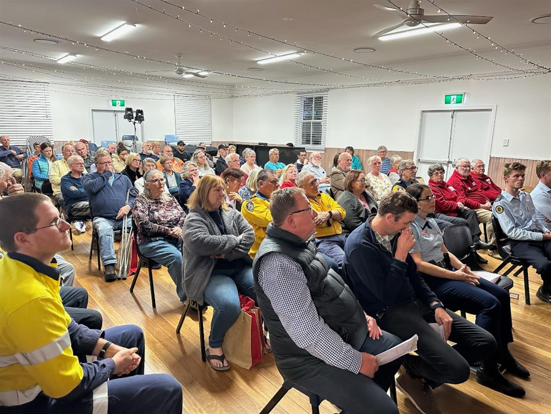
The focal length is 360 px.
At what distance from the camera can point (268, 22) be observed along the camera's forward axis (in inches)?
207

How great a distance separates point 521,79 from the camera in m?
6.70

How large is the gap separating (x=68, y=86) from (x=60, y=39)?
12.7 feet

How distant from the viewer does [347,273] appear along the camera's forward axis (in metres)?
1.92

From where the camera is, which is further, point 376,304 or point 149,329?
point 149,329

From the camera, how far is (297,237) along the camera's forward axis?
161cm

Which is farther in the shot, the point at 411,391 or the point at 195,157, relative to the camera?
the point at 195,157

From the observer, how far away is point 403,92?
8.41 metres

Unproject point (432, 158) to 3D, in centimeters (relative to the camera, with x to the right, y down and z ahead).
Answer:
(358, -111, 815)

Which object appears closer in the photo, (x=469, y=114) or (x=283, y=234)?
(x=283, y=234)

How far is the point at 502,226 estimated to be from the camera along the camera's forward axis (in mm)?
3256

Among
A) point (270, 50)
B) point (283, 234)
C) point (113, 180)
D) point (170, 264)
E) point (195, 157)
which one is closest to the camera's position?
point (283, 234)

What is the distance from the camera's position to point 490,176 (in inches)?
284

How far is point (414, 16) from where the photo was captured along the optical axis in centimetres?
381

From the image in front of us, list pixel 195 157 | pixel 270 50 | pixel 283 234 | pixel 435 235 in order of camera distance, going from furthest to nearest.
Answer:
pixel 270 50, pixel 195 157, pixel 435 235, pixel 283 234

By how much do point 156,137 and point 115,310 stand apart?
31.7ft

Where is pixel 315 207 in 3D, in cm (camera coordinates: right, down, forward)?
(37, 0, 323)

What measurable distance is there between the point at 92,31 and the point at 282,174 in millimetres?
4513

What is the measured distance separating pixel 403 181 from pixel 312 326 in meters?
3.58

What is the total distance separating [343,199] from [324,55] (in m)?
5.15

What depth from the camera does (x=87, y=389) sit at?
1.22m

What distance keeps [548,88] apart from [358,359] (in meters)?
7.20

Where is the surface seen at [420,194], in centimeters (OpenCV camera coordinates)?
(102, -8, 251)
